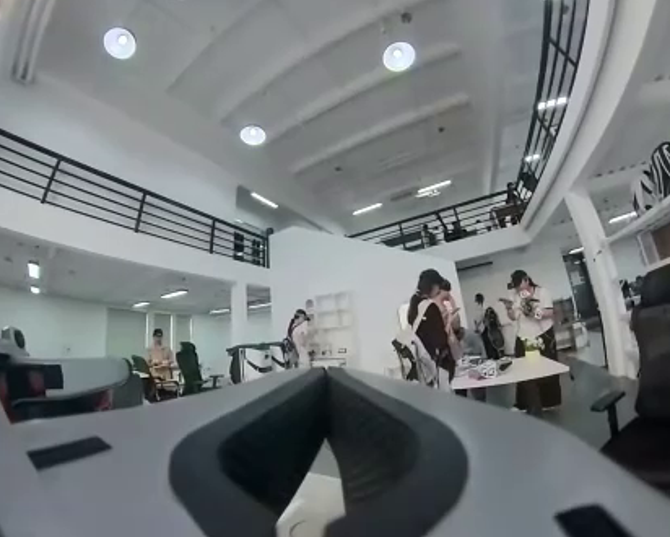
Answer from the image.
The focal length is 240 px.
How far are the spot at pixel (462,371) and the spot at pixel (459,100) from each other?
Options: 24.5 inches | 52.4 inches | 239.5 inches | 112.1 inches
239.5 inches
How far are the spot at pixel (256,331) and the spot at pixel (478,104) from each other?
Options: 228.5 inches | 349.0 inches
349.0 inches
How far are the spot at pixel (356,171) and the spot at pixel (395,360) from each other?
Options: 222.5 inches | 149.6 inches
222.5 inches
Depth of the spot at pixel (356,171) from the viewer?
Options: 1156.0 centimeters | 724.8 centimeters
724.8 centimeters
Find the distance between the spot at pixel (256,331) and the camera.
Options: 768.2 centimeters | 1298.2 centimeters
768.2 centimeters
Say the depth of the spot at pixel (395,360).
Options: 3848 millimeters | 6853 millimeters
3848 millimeters
